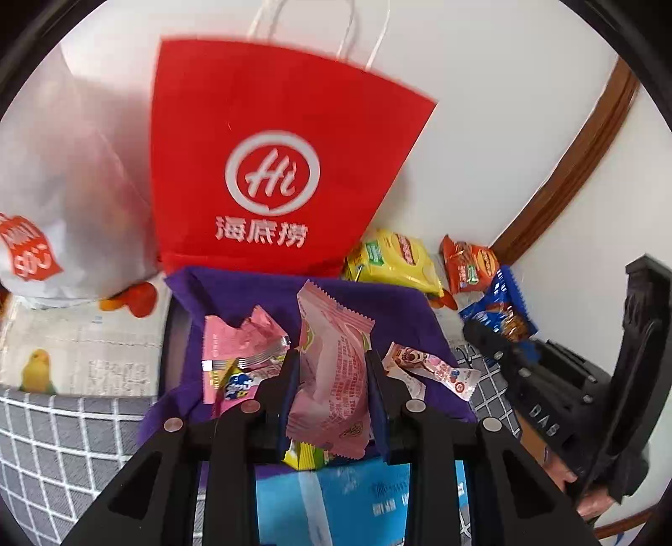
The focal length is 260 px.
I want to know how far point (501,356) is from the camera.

around 13.8 cm

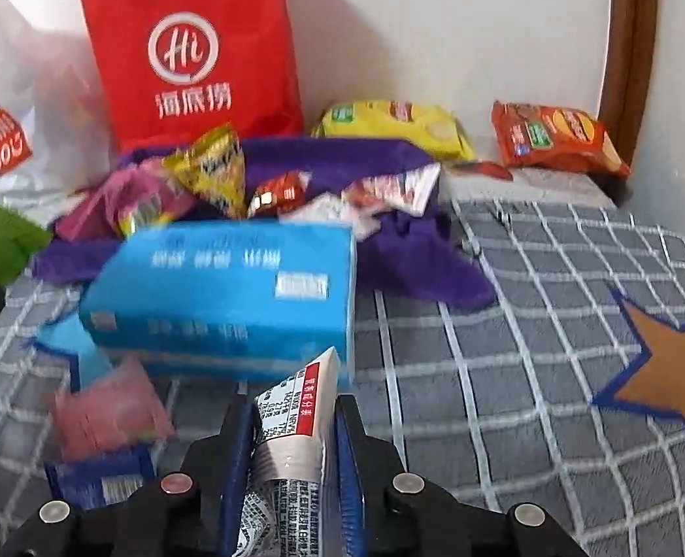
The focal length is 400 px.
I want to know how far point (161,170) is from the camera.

around 32.0 cm

